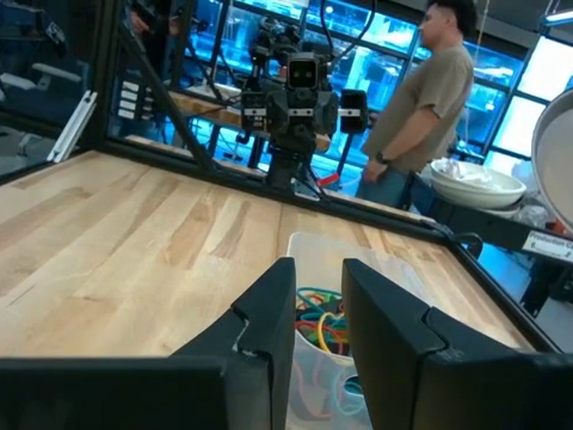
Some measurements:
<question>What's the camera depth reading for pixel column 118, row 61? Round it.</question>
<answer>69 cm</answer>
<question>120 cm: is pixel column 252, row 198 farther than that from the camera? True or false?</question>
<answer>False</answer>
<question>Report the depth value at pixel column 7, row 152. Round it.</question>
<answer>271 cm</answer>
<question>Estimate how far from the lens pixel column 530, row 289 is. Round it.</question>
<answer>184 cm</answer>
